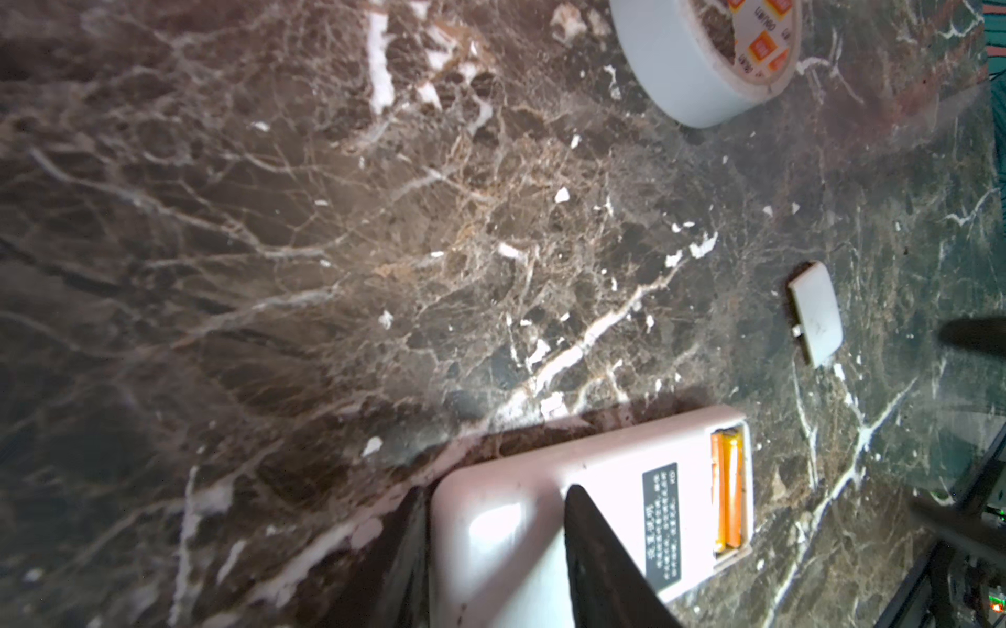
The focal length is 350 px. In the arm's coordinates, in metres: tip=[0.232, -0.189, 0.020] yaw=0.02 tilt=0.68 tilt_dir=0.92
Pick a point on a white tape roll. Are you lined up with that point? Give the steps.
White tape roll: pixel (703, 90)
Spot straight below the gripper: (488, 507)
Gap right in the image ≈ 0.089 m
Gap up in the image ≈ 0.128 m
Image right, in the arm's axes = (cos(yaw), sin(yaw)) = (cos(0.02), sin(0.02)) = (1.000, 0.020)
Image up, in the arm's axes = (-sin(yaw), cos(yaw)) = (-0.020, 1.000)
Move = gap right × image right + gap up × image up = 0.089 × (1.000, 0.020) + 0.128 × (-0.020, 1.000) = (0.086, 0.130) m
Target = tip + move = (0.232, -0.189) + (0.086, 0.130) = (0.318, -0.059) m
Length of the move = √(0.086² + 0.130²) = 0.156 m
Lined up (within 0.02 m)? 0.156 ≥ 0.02, so no
